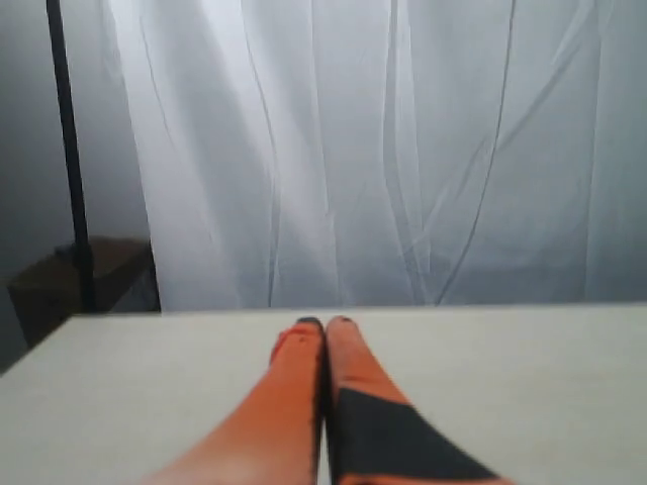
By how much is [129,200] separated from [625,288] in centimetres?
88.3

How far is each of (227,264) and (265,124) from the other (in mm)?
240

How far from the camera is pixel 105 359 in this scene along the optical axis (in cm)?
61.8

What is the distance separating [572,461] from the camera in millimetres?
425

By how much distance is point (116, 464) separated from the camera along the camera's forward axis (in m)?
0.445

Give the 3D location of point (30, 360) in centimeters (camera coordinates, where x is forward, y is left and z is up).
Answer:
(62.7, 36.3, -17.4)

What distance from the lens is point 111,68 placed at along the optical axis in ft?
2.850

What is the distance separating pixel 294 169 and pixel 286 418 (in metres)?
0.737

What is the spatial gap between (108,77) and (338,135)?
1.387ft

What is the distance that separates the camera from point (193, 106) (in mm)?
769

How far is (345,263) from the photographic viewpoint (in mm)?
847

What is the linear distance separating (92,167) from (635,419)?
897 mm

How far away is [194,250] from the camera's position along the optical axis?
82.4 centimetres

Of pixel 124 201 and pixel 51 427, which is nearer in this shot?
pixel 51 427

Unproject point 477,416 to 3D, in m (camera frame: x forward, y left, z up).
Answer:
(0.486, -0.151, -0.191)

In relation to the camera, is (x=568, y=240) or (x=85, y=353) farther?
(x=568, y=240)

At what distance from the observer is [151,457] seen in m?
0.451

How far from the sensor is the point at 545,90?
2.538 ft

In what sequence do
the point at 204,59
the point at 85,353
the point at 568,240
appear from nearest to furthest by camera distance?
the point at 85,353
the point at 204,59
the point at 568,240

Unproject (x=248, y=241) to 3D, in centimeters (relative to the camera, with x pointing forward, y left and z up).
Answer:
(82.8, 12.3, -3.6)

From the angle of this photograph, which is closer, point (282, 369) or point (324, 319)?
point (282, 369)

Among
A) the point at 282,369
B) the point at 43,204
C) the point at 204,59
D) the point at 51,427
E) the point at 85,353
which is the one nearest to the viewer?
the point at 282,369

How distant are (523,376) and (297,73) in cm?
51.6
